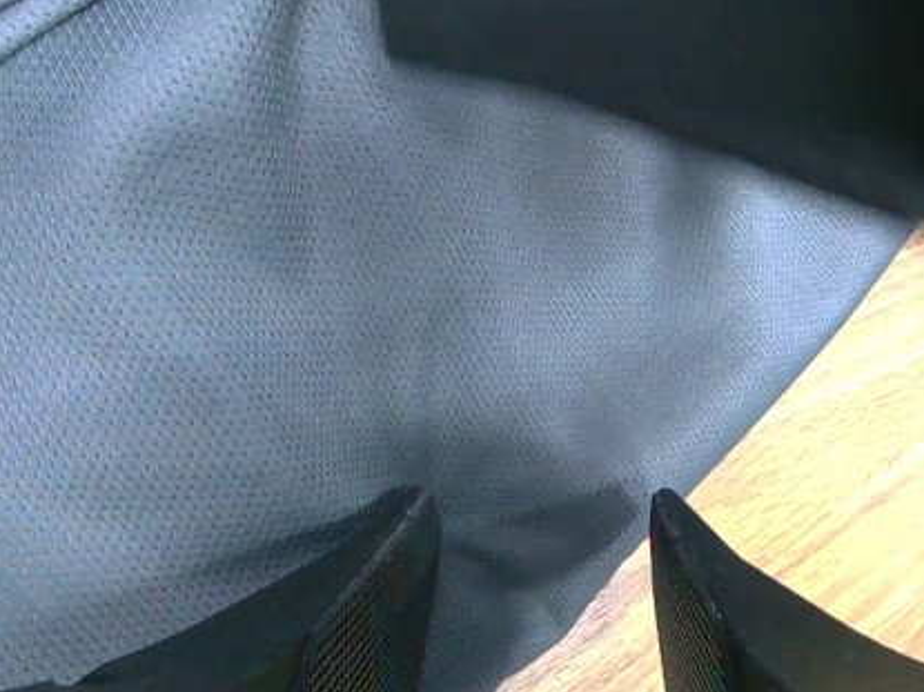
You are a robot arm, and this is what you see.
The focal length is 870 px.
What advance is still needed to bring the fingertips level with the grey fabric at (x=214, y=277)?
Around 0.014 metres
Which way is the grey fabric at (x=214, y=277), left or right of the gripper jaws?
Left
